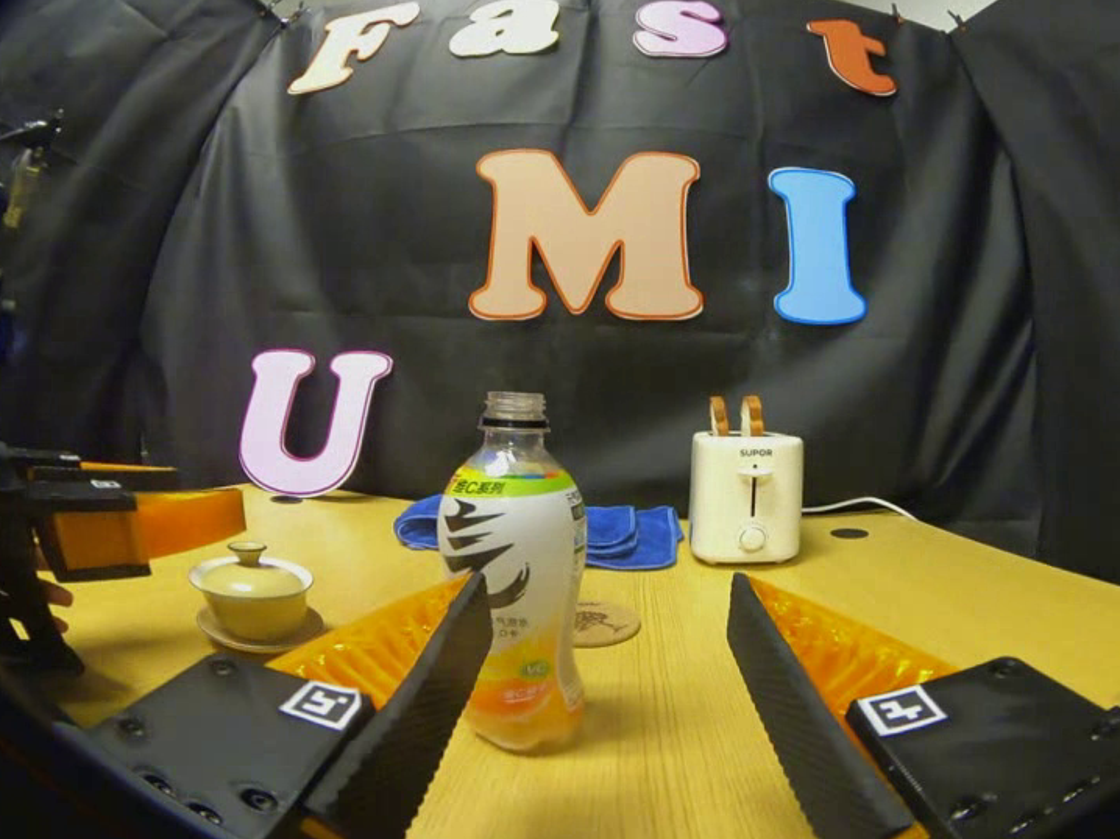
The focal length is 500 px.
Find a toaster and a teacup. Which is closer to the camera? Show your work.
Toaster: at (746, 495), depth ≈ 51.6 cm
Teacup: at (251, 588), depth ≈ 19.5 cm
Depths: 19.5 < 51.6
Closer: teacup
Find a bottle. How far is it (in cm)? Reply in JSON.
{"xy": [518, 573], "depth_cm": 16.9}
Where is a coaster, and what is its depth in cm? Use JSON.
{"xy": [606, 621], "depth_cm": 36.3}
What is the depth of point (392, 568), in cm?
44.2
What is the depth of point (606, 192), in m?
0.792
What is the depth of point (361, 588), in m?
0.374
